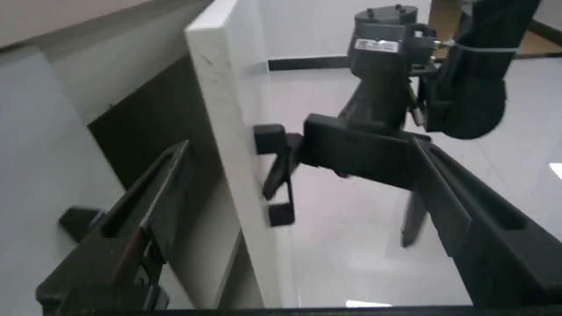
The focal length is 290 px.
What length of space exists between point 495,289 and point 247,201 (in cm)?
14.2

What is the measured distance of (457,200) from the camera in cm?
8.9

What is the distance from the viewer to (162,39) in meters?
0.259

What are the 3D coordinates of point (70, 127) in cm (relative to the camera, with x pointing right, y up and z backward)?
(-12.8, 2.2, -17.4)

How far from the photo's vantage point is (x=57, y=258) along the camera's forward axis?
0.168 metres

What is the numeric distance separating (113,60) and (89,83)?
0.096ft

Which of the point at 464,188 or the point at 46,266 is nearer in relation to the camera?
the point at 464,188

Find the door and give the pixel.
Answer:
(224, 114)

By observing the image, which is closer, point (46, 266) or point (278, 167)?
point (46, 266)

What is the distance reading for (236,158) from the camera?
0.560ft

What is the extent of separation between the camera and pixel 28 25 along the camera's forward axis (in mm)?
141

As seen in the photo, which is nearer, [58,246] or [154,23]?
[58,246]

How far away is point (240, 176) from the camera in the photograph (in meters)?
0.178

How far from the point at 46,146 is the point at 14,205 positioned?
0.115 feet

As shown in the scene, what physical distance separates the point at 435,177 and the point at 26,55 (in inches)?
7.85

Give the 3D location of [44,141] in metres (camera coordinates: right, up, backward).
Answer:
(-0.132, 0.013, -0.158)

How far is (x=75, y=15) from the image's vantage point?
0.545ft

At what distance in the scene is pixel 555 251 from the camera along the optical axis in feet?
0.223
